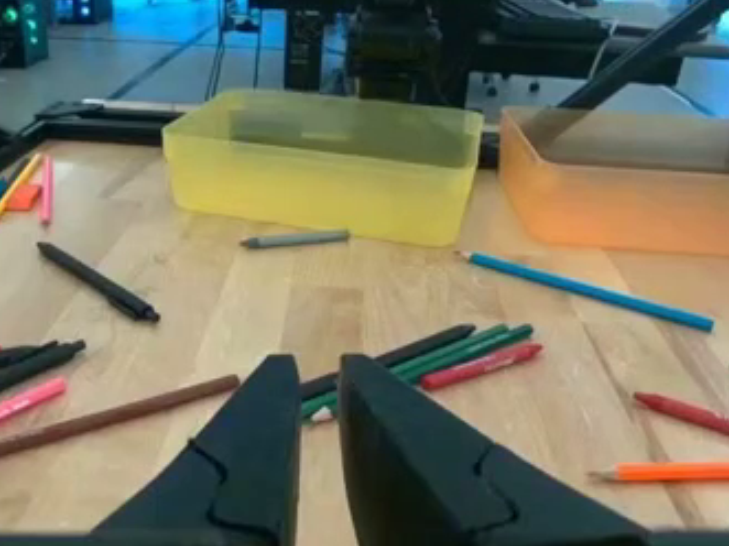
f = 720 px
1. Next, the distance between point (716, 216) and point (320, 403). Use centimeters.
37.2 cm
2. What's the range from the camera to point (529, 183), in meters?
0.603 m
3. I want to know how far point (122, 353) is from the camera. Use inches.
15.6 in
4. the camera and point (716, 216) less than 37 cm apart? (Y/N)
N
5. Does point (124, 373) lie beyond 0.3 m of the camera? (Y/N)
Y
